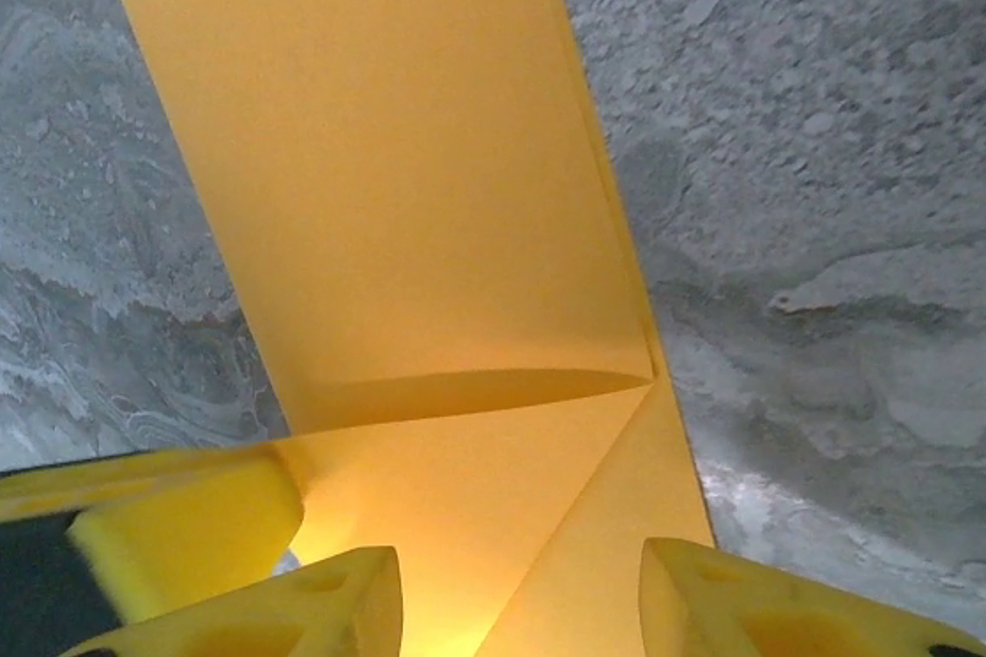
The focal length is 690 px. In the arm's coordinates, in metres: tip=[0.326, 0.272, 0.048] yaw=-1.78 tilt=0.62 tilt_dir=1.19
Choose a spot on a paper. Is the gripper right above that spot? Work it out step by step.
Paper: pixel (518, 403)
Where the gripper would land: (622, 475)
Offset right in the image ≈ -0.019 m
Offset up in the image ≈ 0.009 m
Image right, in the arm's axes = (cos(yaw), sin(yaw)) = (cos(-1.78), sin(-1.78)) = (-0.208, -0.978)
Image up, in the arm's axes = (-sin(yaw), cos(yaw)) = (0.978, -0.208)
Move = offset right · image right + offset up · image up = -0.019 · (-0.208, -0.978) + 0.009 · (0.978, -0.208) = (0.013, 0.017) m
Target = tip + move = (0.326, 0.272) + (0.013, 0.017) = (0.339, 0.289) m
Length of the move = √(0.013² + 0.017²) = 0.021 m
Lined up (within 0.02 m)? 0.021 ≥ 0.02, so no
